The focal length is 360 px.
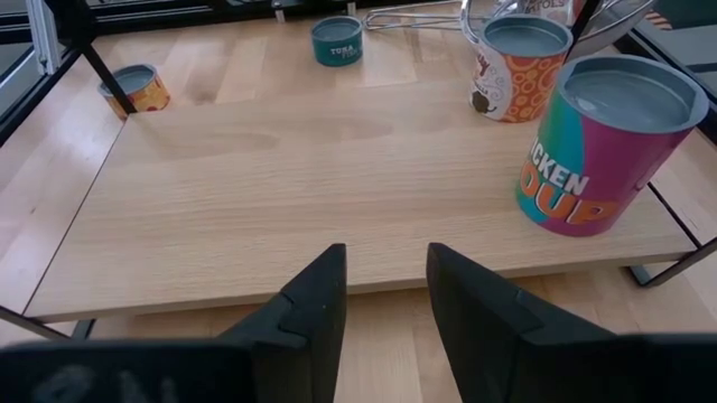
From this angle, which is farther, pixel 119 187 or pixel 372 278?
pixel 119 187

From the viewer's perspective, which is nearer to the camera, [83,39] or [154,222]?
[154,222]

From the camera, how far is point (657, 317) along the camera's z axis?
0.232 meters

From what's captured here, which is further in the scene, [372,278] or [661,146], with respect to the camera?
[372,278]

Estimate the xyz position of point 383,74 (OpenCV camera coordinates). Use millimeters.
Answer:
(30, -153, 433)

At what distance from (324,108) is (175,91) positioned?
23.5cm

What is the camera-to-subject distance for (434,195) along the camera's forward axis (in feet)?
0.838

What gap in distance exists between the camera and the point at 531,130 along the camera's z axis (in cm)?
29.0

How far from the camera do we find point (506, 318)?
0.064 m

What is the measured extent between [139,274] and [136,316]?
0.052m

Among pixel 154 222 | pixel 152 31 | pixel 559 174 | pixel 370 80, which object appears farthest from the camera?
pixel 152 31

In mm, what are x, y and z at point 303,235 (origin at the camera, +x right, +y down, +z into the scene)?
(-36, 21, 241)

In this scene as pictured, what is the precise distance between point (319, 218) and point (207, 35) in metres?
0.436

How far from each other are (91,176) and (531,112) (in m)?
0.414

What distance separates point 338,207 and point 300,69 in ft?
0.886

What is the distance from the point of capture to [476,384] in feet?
0.248

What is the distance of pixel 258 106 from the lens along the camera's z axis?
335 mm

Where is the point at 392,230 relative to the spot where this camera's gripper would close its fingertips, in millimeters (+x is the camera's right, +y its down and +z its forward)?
(12, -1, 130)

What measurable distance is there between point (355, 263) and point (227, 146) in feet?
0.517

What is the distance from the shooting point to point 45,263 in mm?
292

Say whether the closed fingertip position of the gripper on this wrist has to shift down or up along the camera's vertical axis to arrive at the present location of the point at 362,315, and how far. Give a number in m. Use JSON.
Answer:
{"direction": "down", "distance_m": 0.058}

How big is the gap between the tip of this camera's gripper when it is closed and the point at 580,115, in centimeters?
13.0

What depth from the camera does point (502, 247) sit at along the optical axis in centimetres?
22.5

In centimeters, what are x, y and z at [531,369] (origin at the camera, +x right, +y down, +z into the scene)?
(2.7, 2.6, 5.7)

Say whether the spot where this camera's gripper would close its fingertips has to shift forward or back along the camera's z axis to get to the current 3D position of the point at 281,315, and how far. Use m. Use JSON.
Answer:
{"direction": "back", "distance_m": 0.046}

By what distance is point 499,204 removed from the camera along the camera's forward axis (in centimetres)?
24.7

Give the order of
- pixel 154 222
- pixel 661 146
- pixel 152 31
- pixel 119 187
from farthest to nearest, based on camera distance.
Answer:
pixel 152 31, pixel 119 187, pixel 154 222, pixel 661 146
